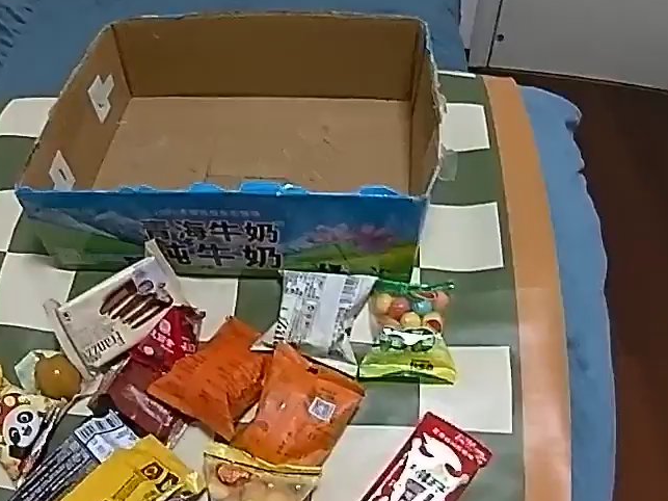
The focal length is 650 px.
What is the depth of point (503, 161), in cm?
69.8
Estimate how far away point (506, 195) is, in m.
0.671
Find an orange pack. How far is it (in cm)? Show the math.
Location: (308, 403)
Opposite edges: (274, 463), (323, 364)
Size in the image = √((323 - 274)² + (463 - 364)²) = 110 px
Actual size ≈ 9.2 cm
Distance = focal length · actual size / size in the image = 650 · 9.2 / 110 = 54.4 cm
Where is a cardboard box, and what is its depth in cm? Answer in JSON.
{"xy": [249, 140], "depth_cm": 68.2}
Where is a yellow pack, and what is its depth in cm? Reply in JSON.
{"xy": [134, 478], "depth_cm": 47.3}
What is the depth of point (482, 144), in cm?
70.9
